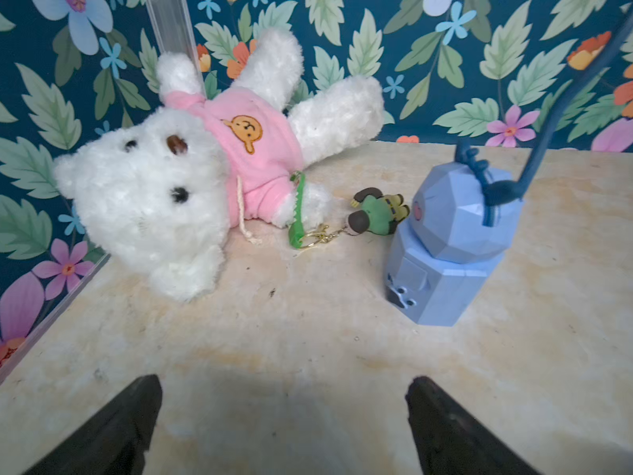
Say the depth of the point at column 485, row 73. 37.2 centimetres
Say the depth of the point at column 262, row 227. 27.7 centimetres
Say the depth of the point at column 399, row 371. 18.2 centimetres
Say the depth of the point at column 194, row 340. 19.0 centimetres
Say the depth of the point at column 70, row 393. 16.2 centimetres
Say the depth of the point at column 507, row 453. 7.0 centimetres
